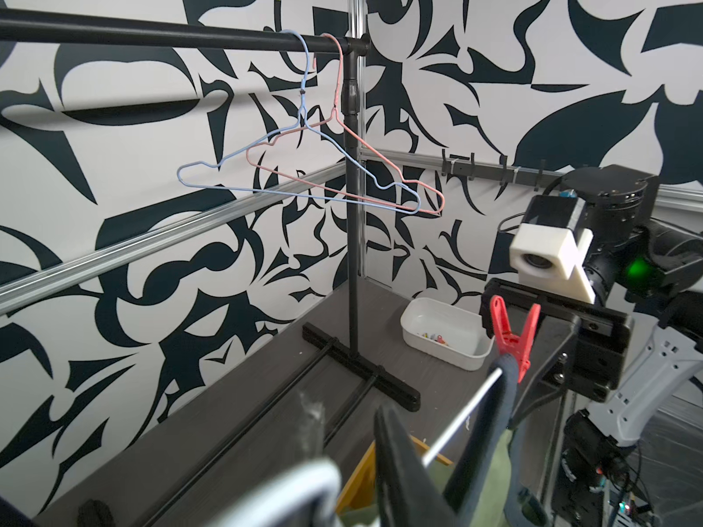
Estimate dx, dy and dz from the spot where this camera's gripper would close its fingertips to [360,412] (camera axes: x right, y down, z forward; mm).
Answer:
(22, 281, 611)

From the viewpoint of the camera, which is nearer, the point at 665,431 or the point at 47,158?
the point at 47,158

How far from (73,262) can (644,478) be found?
110.4 cm

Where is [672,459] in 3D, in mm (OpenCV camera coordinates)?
(636, 365, 612)

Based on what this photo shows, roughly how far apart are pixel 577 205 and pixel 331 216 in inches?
33.28

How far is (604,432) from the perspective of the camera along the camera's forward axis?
1.680 feet

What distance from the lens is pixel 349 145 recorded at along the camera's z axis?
1.748 feet

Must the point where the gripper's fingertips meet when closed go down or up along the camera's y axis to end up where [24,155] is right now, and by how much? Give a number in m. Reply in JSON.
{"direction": "up", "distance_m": 0.193}

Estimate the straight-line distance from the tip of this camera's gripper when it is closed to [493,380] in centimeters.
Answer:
12.9

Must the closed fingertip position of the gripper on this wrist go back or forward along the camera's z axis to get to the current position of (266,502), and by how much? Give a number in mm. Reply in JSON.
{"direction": "back", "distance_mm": 35}

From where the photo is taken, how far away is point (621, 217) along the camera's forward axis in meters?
0.238

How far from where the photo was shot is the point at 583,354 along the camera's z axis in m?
0.232

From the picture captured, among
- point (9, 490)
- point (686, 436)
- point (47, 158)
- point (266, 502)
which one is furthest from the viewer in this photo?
point (686, 436)

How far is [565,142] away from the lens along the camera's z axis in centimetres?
64.8

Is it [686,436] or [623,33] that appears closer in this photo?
[623,33]

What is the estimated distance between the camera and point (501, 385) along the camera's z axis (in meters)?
0.189

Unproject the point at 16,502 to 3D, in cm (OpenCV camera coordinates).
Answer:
(-60.2, 40.0, 52.9)

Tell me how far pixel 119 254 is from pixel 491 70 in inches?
33.80

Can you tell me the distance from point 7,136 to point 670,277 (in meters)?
0.789

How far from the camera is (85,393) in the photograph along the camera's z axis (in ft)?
1.871

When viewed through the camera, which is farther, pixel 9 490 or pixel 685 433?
pixel 685 433

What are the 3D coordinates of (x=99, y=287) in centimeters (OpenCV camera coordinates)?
(-46.8, 4.1, 53.6)

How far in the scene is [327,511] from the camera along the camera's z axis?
77mm

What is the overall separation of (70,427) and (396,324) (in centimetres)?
79.1

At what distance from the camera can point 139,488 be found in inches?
23.14

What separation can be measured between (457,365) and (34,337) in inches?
34.93

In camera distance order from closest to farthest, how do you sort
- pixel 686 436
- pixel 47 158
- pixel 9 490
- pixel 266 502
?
pixel 266 502, pixel 47 158, pixel 9 490, pixel 686 436
